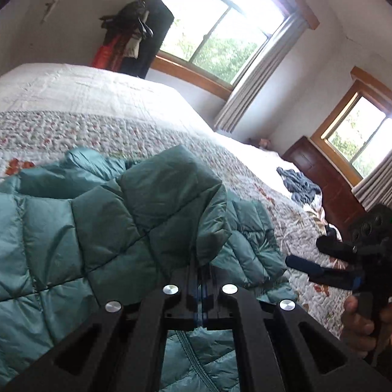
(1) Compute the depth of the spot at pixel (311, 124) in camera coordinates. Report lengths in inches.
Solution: About 90.4in from the camera.
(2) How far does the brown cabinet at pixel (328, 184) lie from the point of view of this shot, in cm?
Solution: Around 200.1cm.
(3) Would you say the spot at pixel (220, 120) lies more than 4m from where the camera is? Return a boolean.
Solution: false
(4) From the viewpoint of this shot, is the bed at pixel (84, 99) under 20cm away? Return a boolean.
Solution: false
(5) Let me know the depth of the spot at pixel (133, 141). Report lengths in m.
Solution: Somewhere near 0.381m.
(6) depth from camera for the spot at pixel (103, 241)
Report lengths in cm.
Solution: Somewhere near 13.7cm.
